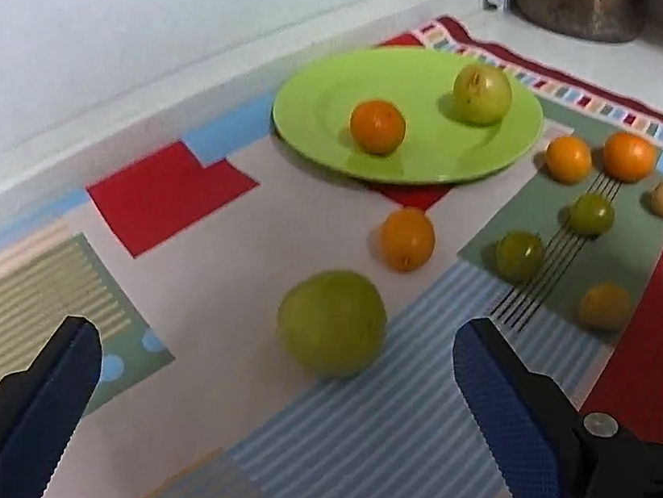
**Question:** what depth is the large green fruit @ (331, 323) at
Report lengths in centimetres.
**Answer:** 20.1 centimetres

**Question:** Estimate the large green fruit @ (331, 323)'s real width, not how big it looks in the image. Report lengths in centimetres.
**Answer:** 4.8 centimetres

